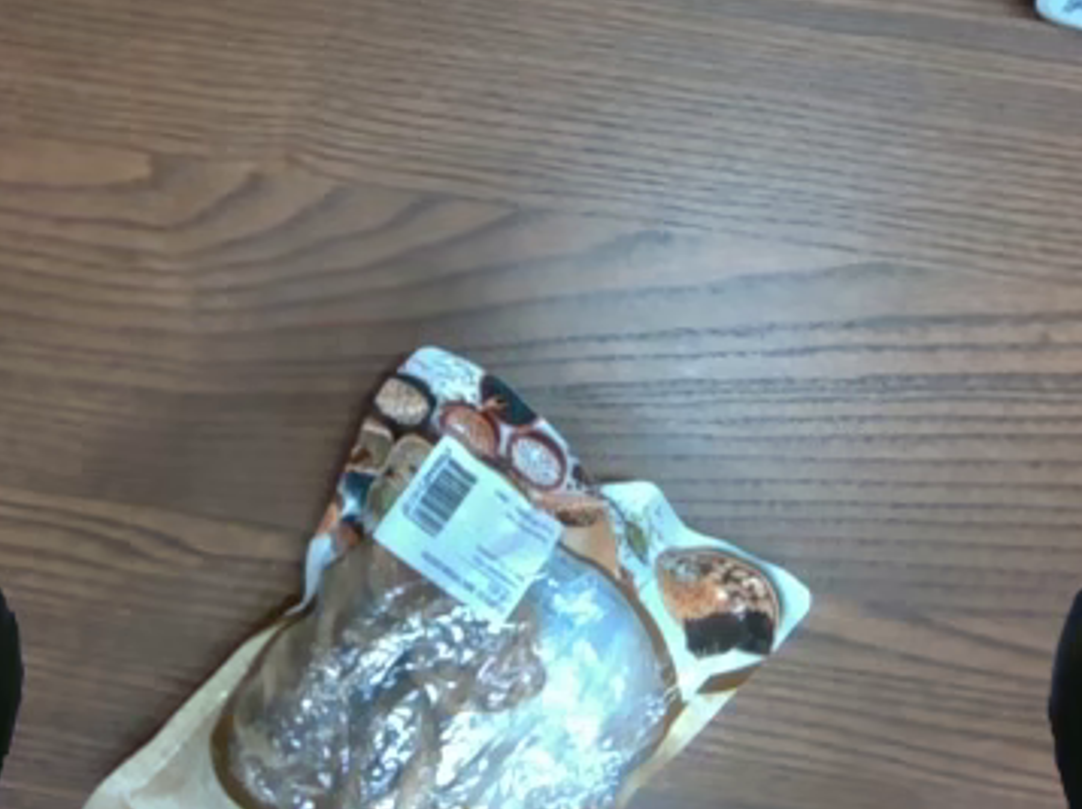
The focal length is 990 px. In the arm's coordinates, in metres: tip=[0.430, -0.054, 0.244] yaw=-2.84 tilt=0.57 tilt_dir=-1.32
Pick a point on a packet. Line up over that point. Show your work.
Packet: pixel (522, 637)
Where the gripper would land: (497, 476)
Offset right in the picture ~ 0.009 m
Offset up in the picture ~ -0.050 m
Picture right, in the arm's axes = (cos(yaw), sin(yaw)) = (cos(-2.84), sin(-2.84)) = (-0.955, -0.297)
Picture up, in the arm's axes = (-sin(yaw), cos(yaw)) = (0.297, -0.955)
Move = offset right * picture right + offset up * picture up = 0.009 * (-0.955, -0.297) + (-0.050) * (0.297, -0.955) = (-0.023, 0.045) m
Goal = tip + move = (0.430, -0.054) + (-0.023, 0.045) = (0.407, -0.009) m
Distance to move = sqrt((-0.023)**2 + 0.045**2) = 0.051 m
Lined up before the move (within 0.02 m)? 0.051 >= 0.02, so no
